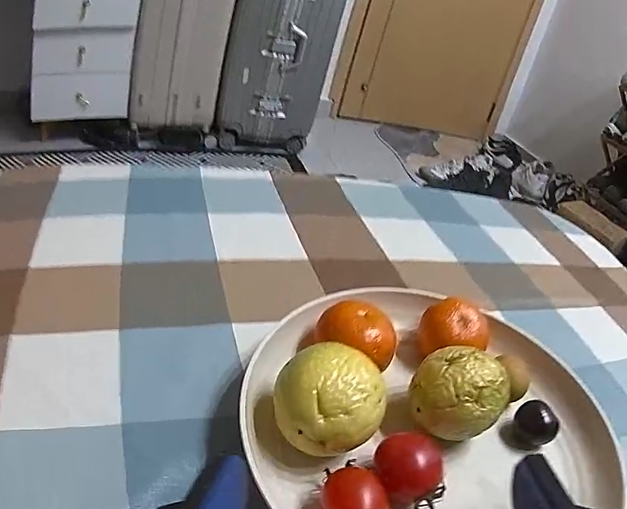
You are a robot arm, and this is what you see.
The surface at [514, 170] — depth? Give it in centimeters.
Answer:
211.2 centimeters.
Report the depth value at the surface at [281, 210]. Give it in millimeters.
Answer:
402 millimeters.
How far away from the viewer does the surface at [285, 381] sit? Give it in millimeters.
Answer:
193 millimeters.
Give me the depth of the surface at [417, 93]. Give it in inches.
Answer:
91.5 inches.
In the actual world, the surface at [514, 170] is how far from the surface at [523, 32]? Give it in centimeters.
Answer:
81.6 centimeters.
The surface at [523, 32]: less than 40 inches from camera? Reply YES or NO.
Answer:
NO.
